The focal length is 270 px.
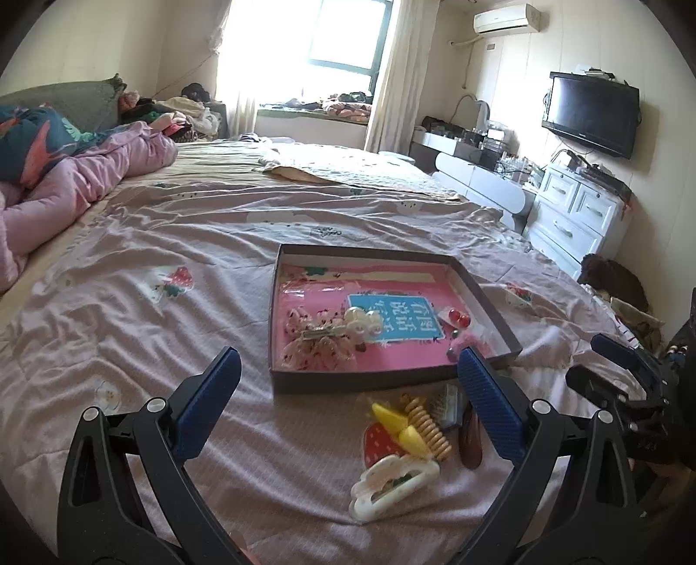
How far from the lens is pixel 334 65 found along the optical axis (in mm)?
2457

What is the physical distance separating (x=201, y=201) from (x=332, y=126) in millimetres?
2454

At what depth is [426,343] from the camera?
320 mm

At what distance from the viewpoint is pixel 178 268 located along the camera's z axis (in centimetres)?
34.7

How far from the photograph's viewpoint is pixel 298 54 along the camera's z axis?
224.6cm

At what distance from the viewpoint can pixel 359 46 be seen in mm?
2371

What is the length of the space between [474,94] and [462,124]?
39.8 centimetres

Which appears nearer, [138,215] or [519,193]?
[138,215]

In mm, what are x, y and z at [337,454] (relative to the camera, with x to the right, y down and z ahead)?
(-8, 148, 189)

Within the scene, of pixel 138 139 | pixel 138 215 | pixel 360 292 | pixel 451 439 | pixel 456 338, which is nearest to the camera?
pixel 451 439

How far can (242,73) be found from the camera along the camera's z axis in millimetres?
1925

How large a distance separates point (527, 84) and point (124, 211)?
268.2cm

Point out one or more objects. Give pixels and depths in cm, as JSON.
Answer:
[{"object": "bed", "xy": [131, 304], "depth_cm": 26.9}, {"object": "floral bow clip", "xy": [318, 343], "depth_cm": 26.7}]

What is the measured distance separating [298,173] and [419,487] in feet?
2.864

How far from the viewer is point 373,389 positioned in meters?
0.251

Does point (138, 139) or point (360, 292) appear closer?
point (360, 292)

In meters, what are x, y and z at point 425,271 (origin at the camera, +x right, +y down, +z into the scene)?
(0.136, -0.010, 0.456)

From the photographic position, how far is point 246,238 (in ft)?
1.510
